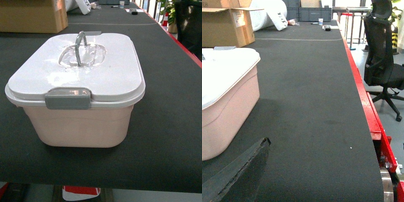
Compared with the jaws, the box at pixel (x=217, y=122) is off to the left.
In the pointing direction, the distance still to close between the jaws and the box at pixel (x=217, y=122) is 0.18 metres.
